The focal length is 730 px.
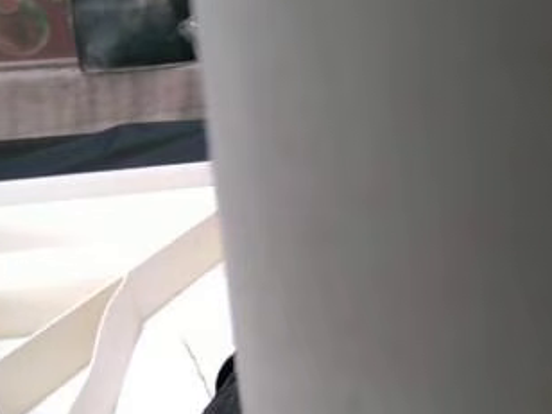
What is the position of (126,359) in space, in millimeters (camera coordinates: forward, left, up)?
(350, 68, -71)

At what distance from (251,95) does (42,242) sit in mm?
453

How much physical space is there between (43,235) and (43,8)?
540mm

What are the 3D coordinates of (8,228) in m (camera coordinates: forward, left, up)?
(0.482, 0.164, -0.014)

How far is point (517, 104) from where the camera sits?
0.038m

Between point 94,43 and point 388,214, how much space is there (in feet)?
3.044

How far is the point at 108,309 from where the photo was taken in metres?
0.362

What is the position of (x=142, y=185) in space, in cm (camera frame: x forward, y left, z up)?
(48.9, 8.4, 1.3)

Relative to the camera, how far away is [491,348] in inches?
1.69

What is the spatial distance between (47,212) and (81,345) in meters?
0.145

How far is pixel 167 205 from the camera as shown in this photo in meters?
0.473

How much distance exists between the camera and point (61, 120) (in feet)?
3.111

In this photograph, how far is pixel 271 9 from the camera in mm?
44

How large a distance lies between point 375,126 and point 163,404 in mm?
295

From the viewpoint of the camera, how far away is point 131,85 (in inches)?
36.38

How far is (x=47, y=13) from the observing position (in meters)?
0.936

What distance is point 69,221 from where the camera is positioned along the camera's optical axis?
1.563 feet
